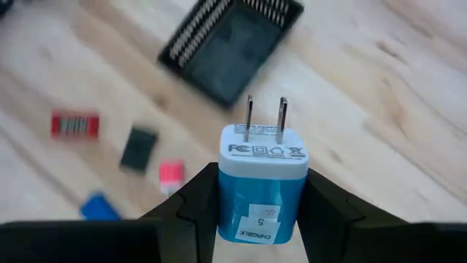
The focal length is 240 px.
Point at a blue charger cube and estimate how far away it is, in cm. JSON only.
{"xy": [263, 183], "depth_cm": 8.1}
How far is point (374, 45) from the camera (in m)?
0.315
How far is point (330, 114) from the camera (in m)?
0.316
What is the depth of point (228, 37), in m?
0.334
